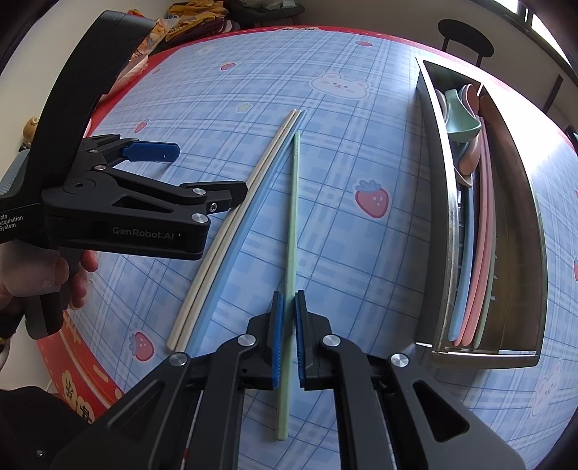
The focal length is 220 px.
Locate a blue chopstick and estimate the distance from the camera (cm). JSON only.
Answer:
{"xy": [253, 212], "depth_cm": 15.5}

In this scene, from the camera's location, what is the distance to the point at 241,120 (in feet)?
0.65

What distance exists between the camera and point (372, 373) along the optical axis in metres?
0.07

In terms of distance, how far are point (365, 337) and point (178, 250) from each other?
0.11m

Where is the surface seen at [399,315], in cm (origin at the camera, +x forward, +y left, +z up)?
(11.8, -6.8, -4.6)

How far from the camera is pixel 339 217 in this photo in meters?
0.15

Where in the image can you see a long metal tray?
[534, 231]

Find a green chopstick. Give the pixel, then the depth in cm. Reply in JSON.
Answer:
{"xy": [292, 225], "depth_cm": 14.8}

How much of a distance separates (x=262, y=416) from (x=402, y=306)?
0.11 metres

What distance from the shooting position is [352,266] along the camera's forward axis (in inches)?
5.25

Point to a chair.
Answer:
(466, 40)

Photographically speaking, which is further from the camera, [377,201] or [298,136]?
[298,136]

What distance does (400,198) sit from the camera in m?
0.14

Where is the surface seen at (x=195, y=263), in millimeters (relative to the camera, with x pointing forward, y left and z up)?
(152, 67, -17)

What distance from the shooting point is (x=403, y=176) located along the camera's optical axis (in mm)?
149

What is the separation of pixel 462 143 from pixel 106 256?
1.127 feet

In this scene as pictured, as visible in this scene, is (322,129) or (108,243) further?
(322,129)

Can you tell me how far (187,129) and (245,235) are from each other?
161mm

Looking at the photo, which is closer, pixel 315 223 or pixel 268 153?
pixel 315 223

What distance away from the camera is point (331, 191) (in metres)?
0.15

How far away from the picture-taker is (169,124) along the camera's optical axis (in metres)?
0.23
